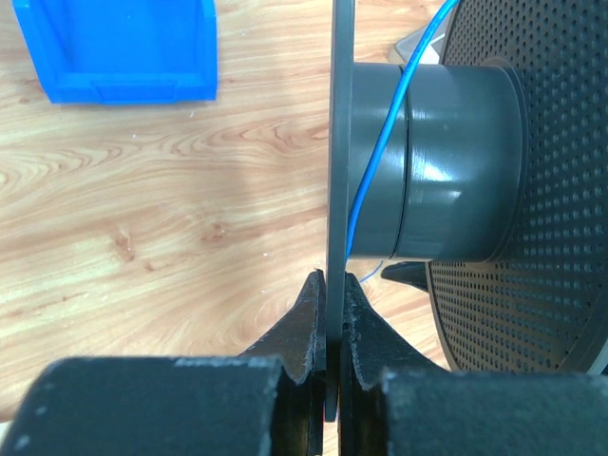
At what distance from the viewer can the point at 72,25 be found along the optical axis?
44.9 cm

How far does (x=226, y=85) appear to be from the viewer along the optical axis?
0.484 metres

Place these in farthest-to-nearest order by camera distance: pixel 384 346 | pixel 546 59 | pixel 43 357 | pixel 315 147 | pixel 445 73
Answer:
pixel 315 147 → pixel 43 357 → pixel 445 73 → pixel 546 59 → pixel 384 346

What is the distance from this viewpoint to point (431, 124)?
5.34 inches

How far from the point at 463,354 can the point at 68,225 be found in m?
0.383

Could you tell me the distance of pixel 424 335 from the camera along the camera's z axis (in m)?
0.482

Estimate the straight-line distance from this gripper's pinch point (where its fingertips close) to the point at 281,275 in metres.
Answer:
0.308

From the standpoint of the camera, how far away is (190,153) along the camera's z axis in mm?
456

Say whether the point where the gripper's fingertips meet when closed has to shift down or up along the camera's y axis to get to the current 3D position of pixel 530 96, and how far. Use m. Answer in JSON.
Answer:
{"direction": "up", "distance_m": 0.061}

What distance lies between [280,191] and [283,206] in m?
0.018

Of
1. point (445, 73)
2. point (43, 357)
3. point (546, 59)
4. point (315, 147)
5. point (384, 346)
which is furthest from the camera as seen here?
point (315, 147)

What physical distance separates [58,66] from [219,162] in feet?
0.549

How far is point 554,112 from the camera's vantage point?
0.113 m

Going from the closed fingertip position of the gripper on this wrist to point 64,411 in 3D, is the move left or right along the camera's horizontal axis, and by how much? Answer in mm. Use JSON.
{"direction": "left", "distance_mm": 30}

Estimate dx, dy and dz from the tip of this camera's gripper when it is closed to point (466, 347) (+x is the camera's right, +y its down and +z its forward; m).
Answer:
(0.057, 0.031, 0.017)

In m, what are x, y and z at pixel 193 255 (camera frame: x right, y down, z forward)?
(-0.113, 0.028, 0.434)

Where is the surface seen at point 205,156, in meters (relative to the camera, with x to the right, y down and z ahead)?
(-0.107, -0.078, 0.460)

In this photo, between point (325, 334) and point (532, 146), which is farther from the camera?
point (532, 146)

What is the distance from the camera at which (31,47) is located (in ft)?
1.159

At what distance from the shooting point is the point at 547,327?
0.111 metres

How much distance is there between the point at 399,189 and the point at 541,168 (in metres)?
0.044

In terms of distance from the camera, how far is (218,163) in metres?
0.461

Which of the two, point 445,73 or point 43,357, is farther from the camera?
point 43,357

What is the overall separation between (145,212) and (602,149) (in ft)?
1.345

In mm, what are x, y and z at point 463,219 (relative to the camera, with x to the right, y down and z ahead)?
(56, -3, 140)

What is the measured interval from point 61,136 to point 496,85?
0.422 metres

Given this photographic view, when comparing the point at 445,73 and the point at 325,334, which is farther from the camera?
the point at 445,73
